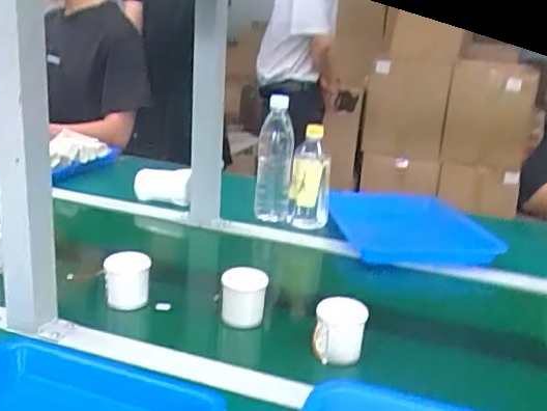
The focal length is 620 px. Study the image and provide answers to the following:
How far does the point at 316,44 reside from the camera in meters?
1.96

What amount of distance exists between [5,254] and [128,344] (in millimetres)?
233

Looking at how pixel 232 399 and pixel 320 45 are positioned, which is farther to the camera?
pixel 320 45

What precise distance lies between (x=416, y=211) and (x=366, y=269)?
25.0 centimetres

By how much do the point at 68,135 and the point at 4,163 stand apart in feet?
2.51

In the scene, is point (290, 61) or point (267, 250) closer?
point (267, 250)

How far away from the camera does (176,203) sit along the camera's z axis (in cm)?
118.8

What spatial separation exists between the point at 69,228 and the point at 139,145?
0.62 m

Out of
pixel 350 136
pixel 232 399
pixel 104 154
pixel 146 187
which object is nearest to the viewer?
pixel 232 399

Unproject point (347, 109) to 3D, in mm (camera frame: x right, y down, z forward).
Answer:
(270, -349, 2266)

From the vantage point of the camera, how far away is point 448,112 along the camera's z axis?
2567 millimetres

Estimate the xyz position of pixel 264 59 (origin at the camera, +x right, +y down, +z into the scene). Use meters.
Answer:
(-0.029, -0.475, 2.031)

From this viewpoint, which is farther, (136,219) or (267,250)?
(136,219)

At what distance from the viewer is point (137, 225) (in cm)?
121.4

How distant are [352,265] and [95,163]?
0.62 meters

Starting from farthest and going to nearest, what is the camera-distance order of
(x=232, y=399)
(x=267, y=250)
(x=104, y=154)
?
(x=104, y=154), (x=267, y=250), (x=232, y=399)

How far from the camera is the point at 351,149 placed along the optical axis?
254.5cm

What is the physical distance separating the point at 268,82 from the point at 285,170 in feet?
3.57

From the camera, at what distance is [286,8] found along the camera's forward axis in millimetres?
2050

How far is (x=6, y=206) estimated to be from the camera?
0.78 m

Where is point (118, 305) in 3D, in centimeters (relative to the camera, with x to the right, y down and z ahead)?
(-19.6, 12.7, 79.2)

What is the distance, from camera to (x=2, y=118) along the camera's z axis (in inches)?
26.48

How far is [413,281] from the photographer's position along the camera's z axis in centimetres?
101.0
